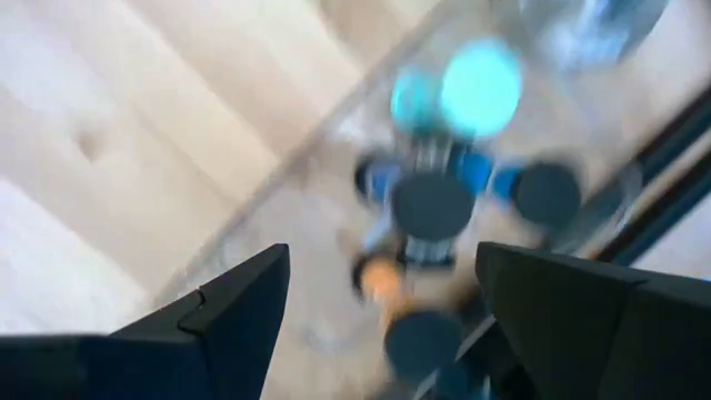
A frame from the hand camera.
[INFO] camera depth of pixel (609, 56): 27 cm.
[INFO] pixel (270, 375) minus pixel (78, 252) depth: 5 cm.
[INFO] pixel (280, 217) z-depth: 28 cm.
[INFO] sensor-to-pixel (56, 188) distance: 25 cm.
